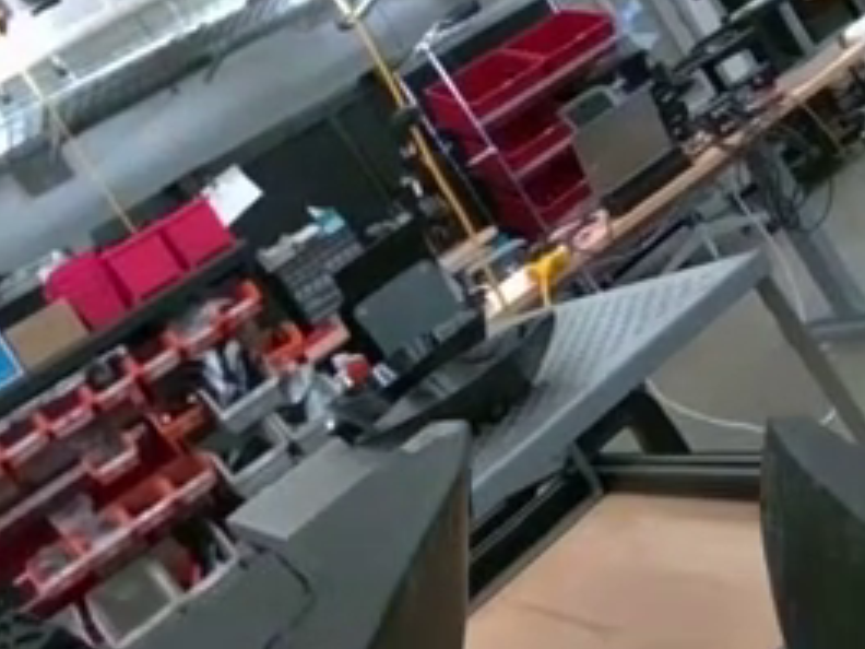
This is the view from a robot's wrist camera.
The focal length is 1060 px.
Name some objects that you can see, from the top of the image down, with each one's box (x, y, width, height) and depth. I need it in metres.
- red storage bin: [426, 10, 190, 134], 4.717 m
- red plastic crate: [505, 10, 111, 62], 4.762 m
- black laptop: [564, 88, 124, 128], 2.938 m
- red plastic crate: [469, 108, 104, 72], 4.691 m
- red storage bin: [154, 200, 79, 69], 2.347 m
- red storage bin: [105, 226, 78, 79], 2.296 m
- red storage bin: [43, 252, 85, 76], 2.251 m
- cardboard box: [7, 302, 81, 68], 2.210 m

